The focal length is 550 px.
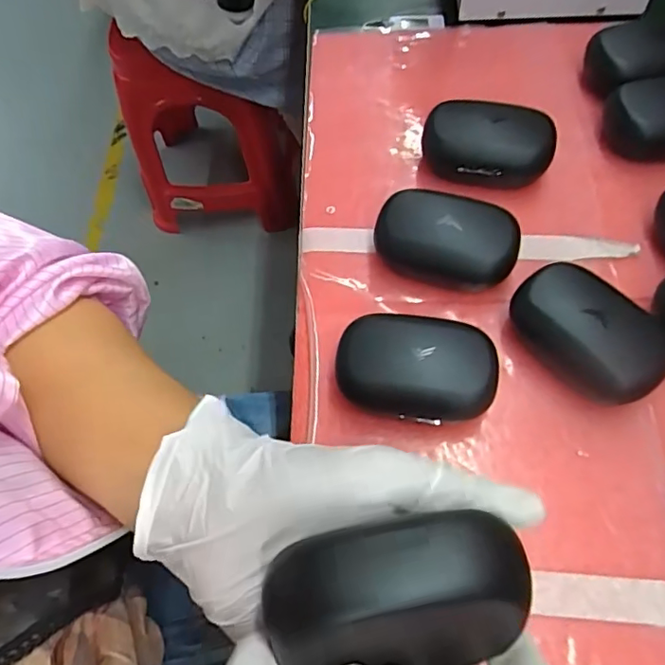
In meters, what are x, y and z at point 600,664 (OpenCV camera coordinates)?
(0.123, 0.152, 0.252)

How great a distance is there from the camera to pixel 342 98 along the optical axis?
16.97 inches

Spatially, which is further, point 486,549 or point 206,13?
point 206,13

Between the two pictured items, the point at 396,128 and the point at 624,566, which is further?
the point at 396,128

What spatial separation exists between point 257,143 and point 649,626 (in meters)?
1.048

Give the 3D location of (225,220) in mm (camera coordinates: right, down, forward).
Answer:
(-259, -273, 1338)

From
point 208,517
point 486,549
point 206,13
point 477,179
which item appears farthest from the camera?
point 206,13

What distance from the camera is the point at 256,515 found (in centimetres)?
19.0

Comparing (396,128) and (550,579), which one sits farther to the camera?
(396,128)

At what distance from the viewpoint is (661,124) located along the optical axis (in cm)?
36.3

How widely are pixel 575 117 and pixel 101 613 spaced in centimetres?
43.0

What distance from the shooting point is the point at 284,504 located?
0.190 m

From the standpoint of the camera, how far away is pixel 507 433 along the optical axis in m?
0.304

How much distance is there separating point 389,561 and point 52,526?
0.410 feet

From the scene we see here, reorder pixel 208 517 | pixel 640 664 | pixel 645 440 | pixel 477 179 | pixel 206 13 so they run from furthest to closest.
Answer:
pixel 206 13 → pixel 477 179 → pixel 645 440 → pixel 640 664 → pixel 208 517

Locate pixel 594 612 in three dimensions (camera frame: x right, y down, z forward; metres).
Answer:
(0.124, 0.133, 0.261)

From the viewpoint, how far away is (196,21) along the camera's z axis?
841 millimetres

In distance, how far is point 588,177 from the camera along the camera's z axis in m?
0.380

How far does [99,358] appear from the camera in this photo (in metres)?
0.249

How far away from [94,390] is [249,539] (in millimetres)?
100

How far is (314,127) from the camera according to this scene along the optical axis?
42.1cm

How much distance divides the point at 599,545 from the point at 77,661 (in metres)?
0.239

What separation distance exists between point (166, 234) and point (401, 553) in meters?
1.324
